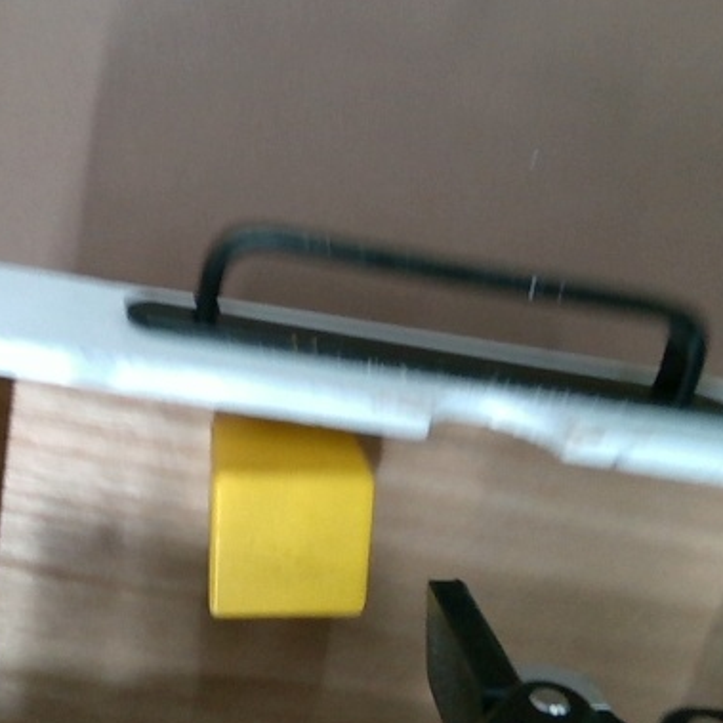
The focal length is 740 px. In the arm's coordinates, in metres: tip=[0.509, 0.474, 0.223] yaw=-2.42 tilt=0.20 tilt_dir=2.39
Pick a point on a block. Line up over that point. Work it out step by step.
Block: pixel (292, 516)
Where the gripper would land: (216, 455)
Gap right in the image: about 0.023 m
Gap up in the image: about -0.018 m
Image right, in the arm's axes = (cos(yaw), sin(yaw)) = (cos(-2.42), sin(-2.42)) = (-0.751, -0.661)
Image up, in the arm's axes = (-sin(yaw), cos(yaw)) = (0.661, -0.751)
Move = gap right * image right + gap up * image up = 0.023 * (-0.751, -0.661) + (-0.018) * (0.661, -0.751) = (-0.029, -0.002) m
Goal = tip + move = (0.509, 0.474) + (-0.029, -0.002) = (0.480, 0.472) m
Length of the move = sqrt((-0.029)^2 + (-0.002)^2) = 0.029 m
Lined up before the move (within 0.02 m)? 0.029 >= 0.02, so no
